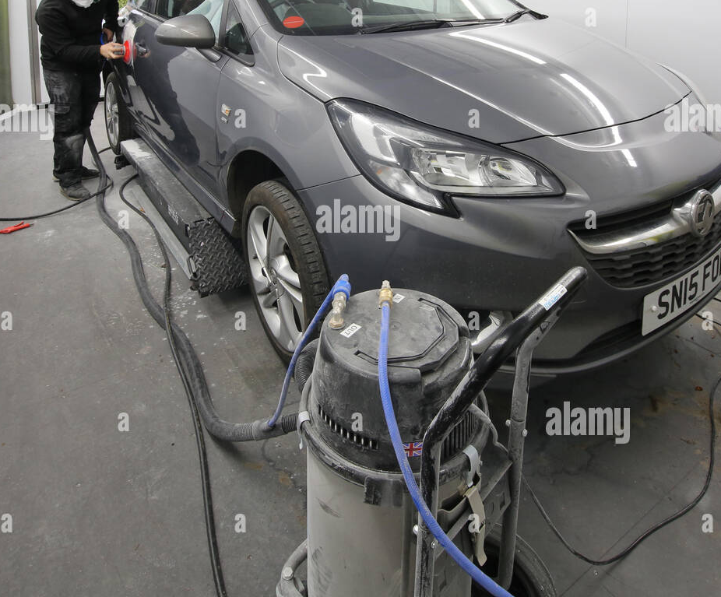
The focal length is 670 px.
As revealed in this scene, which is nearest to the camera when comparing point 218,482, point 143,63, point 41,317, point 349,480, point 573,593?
point 349,480

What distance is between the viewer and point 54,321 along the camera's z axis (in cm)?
276

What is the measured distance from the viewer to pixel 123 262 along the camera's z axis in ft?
10.9

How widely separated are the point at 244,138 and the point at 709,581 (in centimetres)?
179

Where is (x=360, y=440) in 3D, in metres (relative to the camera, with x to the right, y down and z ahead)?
(0.00, 0.24, 1.13)

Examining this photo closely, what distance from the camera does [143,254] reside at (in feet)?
11.1

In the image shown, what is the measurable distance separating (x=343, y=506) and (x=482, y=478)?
252mm

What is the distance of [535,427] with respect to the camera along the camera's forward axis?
2112 millimetres

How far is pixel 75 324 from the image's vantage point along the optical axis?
2748 mm

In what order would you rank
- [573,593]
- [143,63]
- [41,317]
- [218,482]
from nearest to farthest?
[573,593], [218,482], [41,317], [143,63]

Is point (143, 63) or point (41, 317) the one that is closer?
point (41, 317)

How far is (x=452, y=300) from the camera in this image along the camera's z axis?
66.0 inches

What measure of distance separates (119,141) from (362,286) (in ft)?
10.4

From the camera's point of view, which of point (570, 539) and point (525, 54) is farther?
point (525, 54)

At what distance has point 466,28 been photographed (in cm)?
241

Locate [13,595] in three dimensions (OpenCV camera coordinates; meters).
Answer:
(-0.78, 0.66, 1.55)

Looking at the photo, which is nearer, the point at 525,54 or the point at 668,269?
the point at 668,269

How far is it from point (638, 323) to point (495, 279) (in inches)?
17.3

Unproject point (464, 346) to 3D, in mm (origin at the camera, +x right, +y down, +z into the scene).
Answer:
(180, 83, 1169)

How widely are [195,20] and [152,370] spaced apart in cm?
127

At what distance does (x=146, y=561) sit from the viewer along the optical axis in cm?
164

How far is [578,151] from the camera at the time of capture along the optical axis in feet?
5.64

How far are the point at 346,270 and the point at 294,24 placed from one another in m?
0.99
